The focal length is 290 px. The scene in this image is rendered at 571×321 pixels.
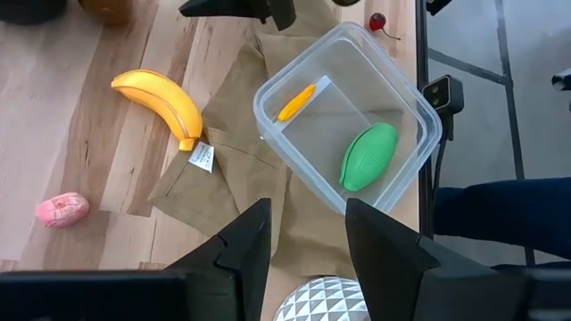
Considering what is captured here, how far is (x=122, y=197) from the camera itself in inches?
10.56

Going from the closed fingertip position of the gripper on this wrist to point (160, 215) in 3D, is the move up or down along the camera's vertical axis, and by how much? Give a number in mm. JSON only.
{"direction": "down", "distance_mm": 31}

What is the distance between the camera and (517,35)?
2.158 meters

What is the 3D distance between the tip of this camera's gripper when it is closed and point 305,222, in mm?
211

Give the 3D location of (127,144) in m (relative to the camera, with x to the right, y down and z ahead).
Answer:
(-0.156, -0.018, 0.280)

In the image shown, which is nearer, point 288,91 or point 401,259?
point 401,259

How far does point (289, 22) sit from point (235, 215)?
7.69 inches

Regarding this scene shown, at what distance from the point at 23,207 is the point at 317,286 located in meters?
0.268

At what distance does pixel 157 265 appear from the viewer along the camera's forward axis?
0.265 metres

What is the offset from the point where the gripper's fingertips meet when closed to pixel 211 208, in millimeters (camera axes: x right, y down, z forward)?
(-86, 26, 182)

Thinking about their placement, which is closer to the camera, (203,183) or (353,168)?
(203,183)

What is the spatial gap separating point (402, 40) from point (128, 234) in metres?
0.450

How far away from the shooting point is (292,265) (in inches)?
11.83

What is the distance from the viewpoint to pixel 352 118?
37.2 cm

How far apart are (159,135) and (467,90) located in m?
2.028

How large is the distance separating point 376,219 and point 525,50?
9.313 feet

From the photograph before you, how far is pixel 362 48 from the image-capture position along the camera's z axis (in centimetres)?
32.9

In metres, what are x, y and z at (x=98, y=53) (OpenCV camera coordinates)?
(-0.192, -0.111, 0.291)

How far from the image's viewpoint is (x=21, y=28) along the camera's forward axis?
0.898 feet

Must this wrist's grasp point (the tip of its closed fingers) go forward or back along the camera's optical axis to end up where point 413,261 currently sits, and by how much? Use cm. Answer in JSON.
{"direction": "back", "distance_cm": 4.8}

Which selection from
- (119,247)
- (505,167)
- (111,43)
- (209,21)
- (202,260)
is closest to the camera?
(202,260)

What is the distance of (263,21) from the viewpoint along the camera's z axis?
10.86 inches

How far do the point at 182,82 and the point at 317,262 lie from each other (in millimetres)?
243

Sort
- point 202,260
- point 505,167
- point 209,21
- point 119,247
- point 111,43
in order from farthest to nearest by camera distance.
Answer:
point 505,167 → point 209,21 → point 111,43 → point 119,247 → point 202,260

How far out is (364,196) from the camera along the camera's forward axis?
337 mm

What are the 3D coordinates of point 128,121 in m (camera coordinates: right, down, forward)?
(-0.158, -0.041, 0.285)

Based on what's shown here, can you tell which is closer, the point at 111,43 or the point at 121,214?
the point at 121,214
